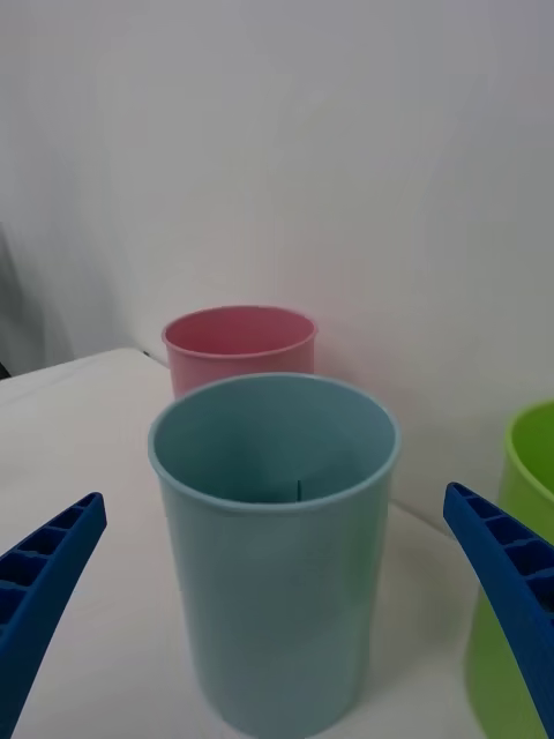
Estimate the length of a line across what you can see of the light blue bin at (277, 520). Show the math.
True size ≈ 13.3 cm
Edge pixels: (174, 556), (380, 556)
Apparent size = 380 − 174 = 206 px
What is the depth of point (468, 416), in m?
0.45
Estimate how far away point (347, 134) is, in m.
0.45
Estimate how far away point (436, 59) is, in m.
0.37
